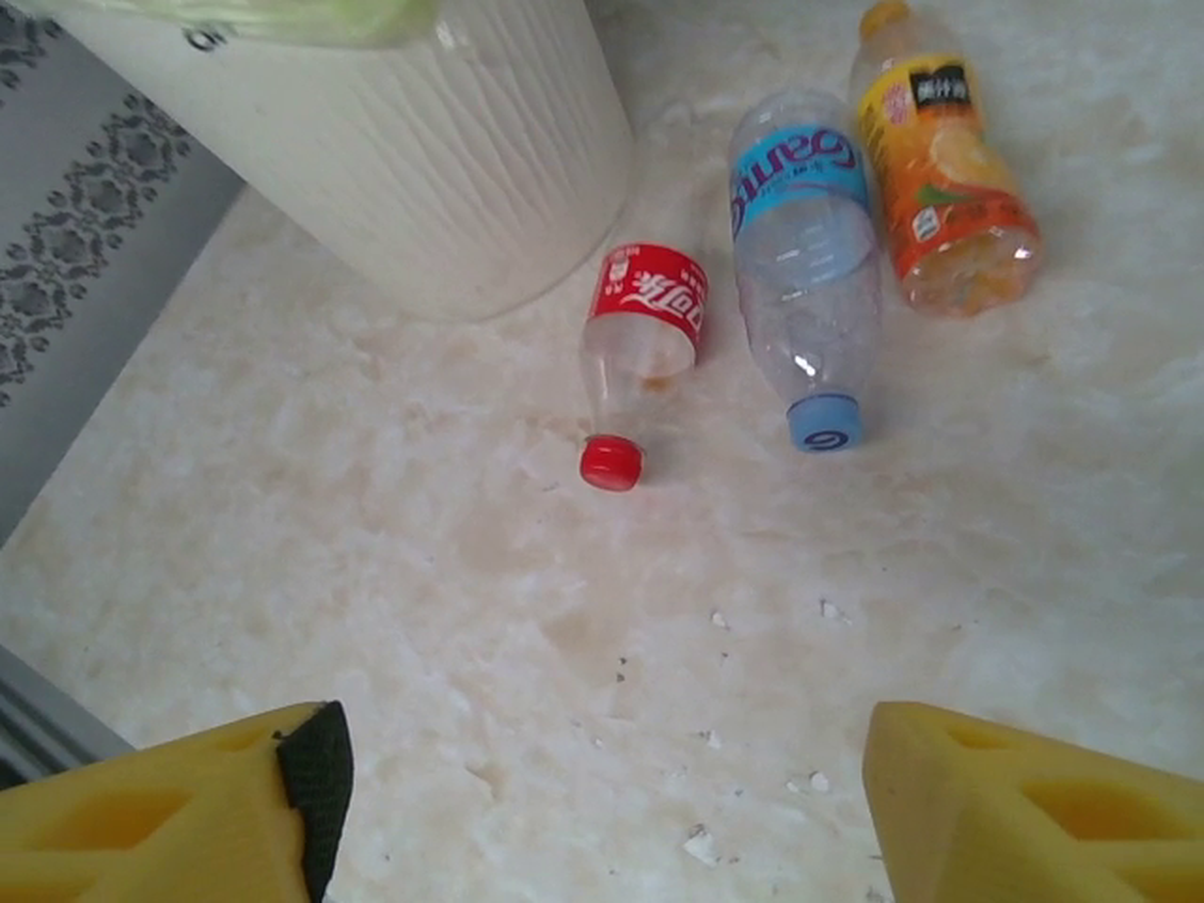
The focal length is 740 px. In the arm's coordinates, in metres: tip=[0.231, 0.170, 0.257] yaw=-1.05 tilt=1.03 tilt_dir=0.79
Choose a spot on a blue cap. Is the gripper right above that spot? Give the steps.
Blue cap: pixel (824, 422)
Spot straight below the gripper: (854, 832)
Error right in the image ≈ 0.019 m, after correcting for the viewing angle (in raw pixels, the point is left of the landing spot)
Error up in the image ≈ 0.160 m
Image right, in the arm's axes = (cos(yaw), sin(yaw)) = (cos(-1.05), sin(-1.05)) = (0.498, -0.867)
Image up, in the arm's axes = (-sin(yaw), cos(yaw)) = (0.867, 0.498)
Move = error right × image right + error up × image up = 0.019 × (0.498, -0.867) + 0.160 × (0.867, 0.498) = (0.148, 0.063) m
Target = tip + move = (0.231, 0.170) + (0.148, 0.063) = (0.379, 0.233) m
Distance to move = √(0.148² + 0.063²) = 0.161 m
Lined up (within 0.02 m)? 0.161 ≥ 0.02, so no
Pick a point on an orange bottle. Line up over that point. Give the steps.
Orange bottle: pixel (964, 239)
Spot straight below the gripper: (854, 832)
Error right in the image ≈ 0.092 m
Error up in the image ≈ 0.226 m
Image right, in the arm's axes = (cos(yaw), sin(yaw)) = (cos(-1.05), sin(-1.05)) = (0.498, -0.867)
Image up, in the arm's axes = (-sin(yaw), cos(yaw)) = (0.867, 0.498)
Move = error right × image right + error up × image up = 0.092 × (0.498, -0.867) + 0.226 × (0.867, 0.498) = (0.242, 0.033) m
Target = tip + move = (0.231, 0.170) + (0.242, 0.033) = (0.473, 0.203) m
Distance to move = √(0.242² + 0.033²) = 0.244 m
Lined up to begin with (within 0.02 m)? 0.244 ≥ 0.02, so no
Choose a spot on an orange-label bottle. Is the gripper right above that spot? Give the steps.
Orange-label bottle: pixel (947, 187)
Spot straight below the gripper: (854, 832)
Error right in the image ≈ 0.092 m
Error up in the image ≈ 0.256 m
Image right, in the arm's axes = (cos(yaw), sin(yaw)) = (cos(-1.05), sin(-1.05)) = (0.498, -0.867)
Image up, in the arm's axes = (-sin(yaw), cos(yaw)) = (0.867, 0.498)
Move = error right × image right + error up × image up = 0.092 × (0.498, -0.867) + 0.256 × (0.867, 0.498) = (0.268, 0.048) m
Target = tip + move = (0.231, 0.170) + (0.268, 0.048) = (0.499, 0.218) m
Distance to move = √(0.268² + 0.048²) = 0.272 m
Lined up (within 0.02 m)? 0.272 ≥ 0.02, so no
